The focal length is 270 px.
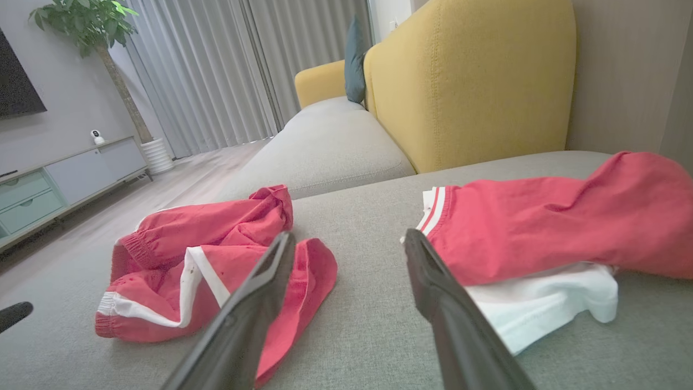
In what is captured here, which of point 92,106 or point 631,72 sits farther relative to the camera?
point 92,106

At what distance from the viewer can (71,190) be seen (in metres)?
2.053

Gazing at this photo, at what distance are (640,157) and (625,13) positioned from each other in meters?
0.410

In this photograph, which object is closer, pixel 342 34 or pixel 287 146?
pixel 287 146

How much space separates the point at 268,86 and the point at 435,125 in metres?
3.528

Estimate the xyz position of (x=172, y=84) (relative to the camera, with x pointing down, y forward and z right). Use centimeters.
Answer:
(-144.2, 362.5, -226.2)

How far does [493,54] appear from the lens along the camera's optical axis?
522 mm

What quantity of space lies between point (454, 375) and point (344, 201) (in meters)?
0.369

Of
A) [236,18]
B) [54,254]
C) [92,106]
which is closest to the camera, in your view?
[54,254]

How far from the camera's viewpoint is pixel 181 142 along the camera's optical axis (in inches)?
153.71

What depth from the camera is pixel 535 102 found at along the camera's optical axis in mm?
556

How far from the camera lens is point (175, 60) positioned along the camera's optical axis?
3.521m

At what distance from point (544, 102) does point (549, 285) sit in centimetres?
51.2

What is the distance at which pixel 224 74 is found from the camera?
3.599m

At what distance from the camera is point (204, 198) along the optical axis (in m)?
1.931

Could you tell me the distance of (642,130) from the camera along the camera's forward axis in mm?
446

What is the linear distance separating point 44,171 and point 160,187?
801mm

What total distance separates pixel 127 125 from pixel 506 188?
395.8 cm

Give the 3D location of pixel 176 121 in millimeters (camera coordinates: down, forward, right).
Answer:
(-1010, 3800, -2339)

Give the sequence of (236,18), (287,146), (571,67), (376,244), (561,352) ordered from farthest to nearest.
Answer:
(236,18), (287,146), (571,67), (376,244), (561,352)

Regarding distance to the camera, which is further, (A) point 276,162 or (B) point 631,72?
(A) point 276,162

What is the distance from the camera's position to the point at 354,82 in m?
1.858

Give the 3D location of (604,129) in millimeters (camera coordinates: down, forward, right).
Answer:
(-126, 515, 493)
